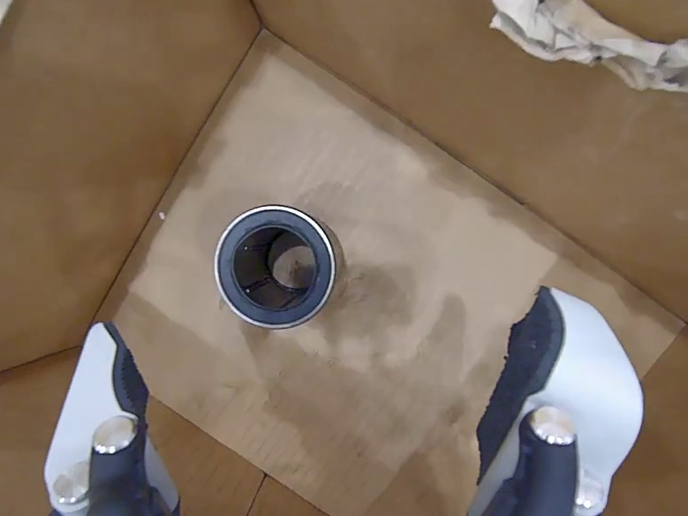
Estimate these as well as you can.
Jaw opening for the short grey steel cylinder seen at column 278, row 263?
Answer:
About 2.0 inches.
